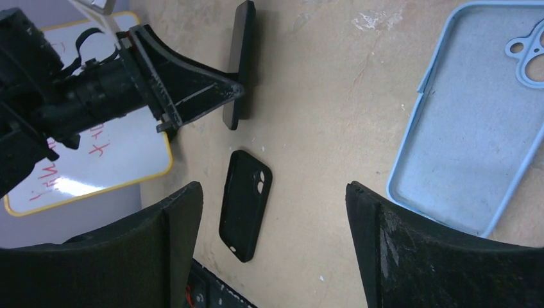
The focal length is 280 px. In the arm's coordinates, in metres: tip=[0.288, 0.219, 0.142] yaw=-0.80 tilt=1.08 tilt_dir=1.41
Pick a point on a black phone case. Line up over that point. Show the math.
Black phone case: at (244, 201)
Going straight down, the gripper lands at: (390, 165)
Gap right in the picture: about -0.201 m
Gap up in the picture: about -0.071 m
Picture right, in the arm's axes = (cos(yaw), sin(yaw)) = (cos(-0.80), sin(-0.80)) = (0.697, -0.717)
Picture up, in the arm's axes = (-sin(yaw), cos(yaw)) = (0.717, 0.697)
Move = gap right * picture right + gap up * picture up = -0.201 * (0.697, -0.717) + (-0.071) * (0.717, 0.697) = (-0.191, 0.095) m
Target = tip + move = (0.288, 0.219) + (-0.191, 0.095) = (0.097, 0.314) m
Length of the move = sqrt((-0.191)^2 + 0.095^2) = 0.213 m
Lined up before the move (within 0.02 m)? 0.213 >= 0.02, so no
